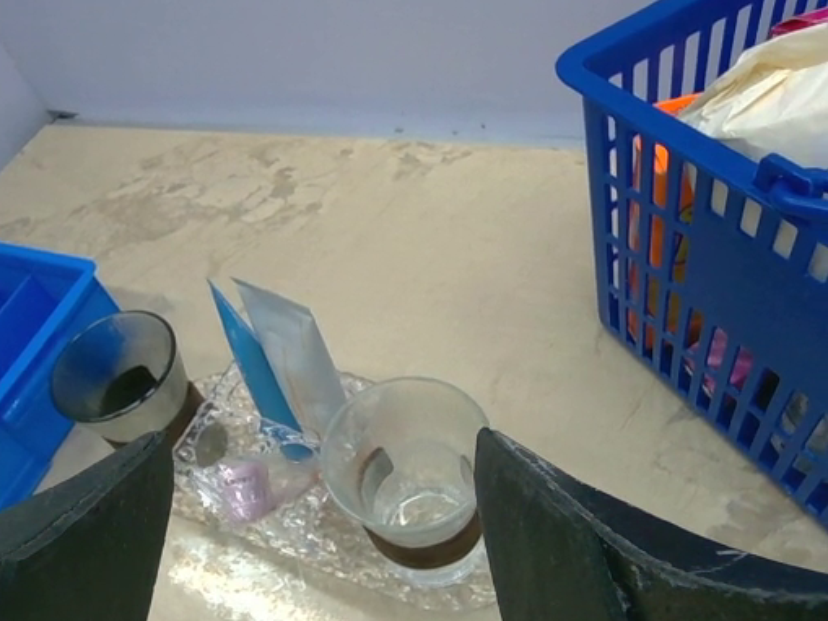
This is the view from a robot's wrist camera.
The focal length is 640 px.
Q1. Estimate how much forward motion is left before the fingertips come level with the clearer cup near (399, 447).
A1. 11.5 cm

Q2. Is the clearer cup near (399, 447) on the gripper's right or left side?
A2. right

